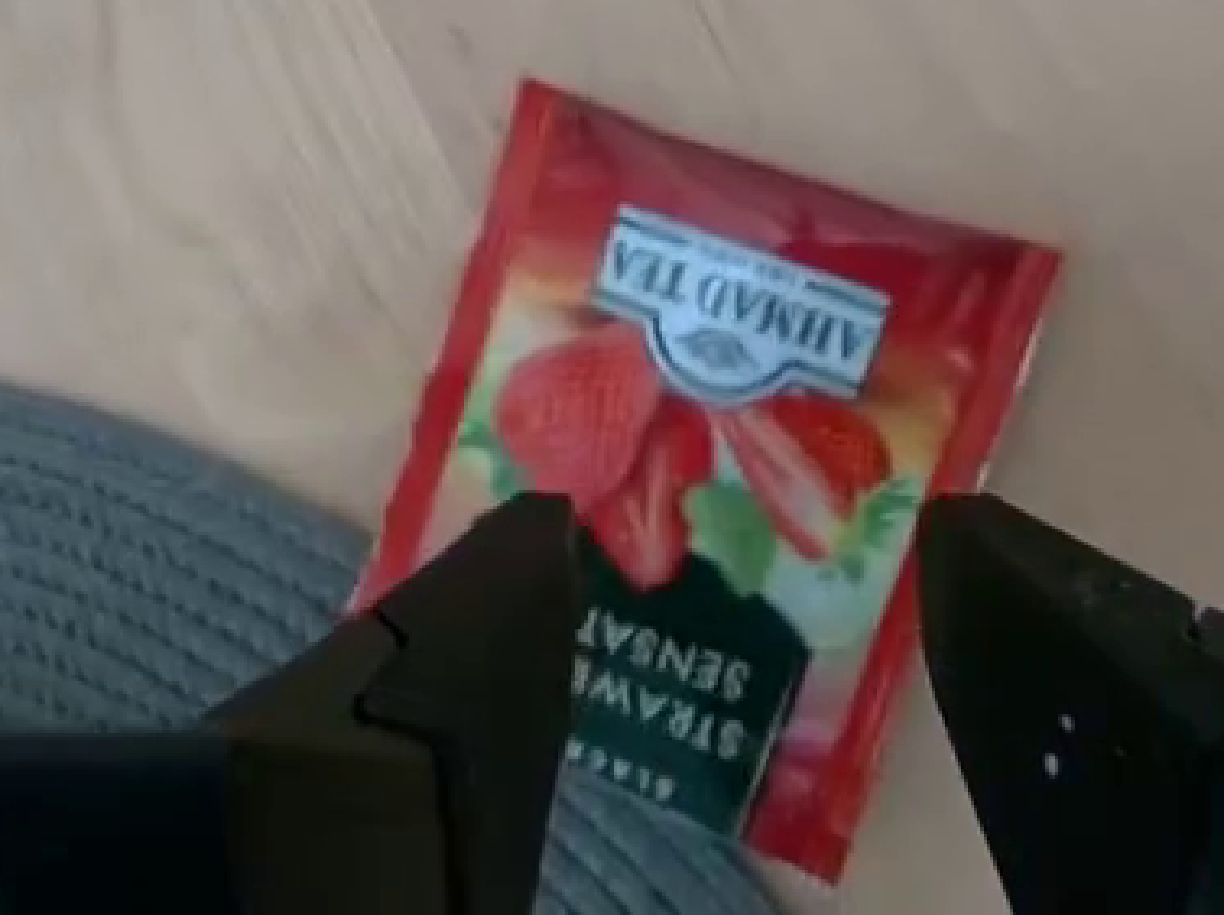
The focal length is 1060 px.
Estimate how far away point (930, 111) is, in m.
0.114
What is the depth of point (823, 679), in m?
0.116
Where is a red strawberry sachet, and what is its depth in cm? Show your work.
Position in the image: (738, 345)
Opposite edges: (592, 770), (790, 175)
Span in pixels = √((790 − 592)² + (770 − 175)²) = 627 px
True span ≈ 7.2 cm
Distance = focal length × true span / span in pixels = 1060 × 7.2 / 627 = 12.2 cm
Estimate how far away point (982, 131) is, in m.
0.113
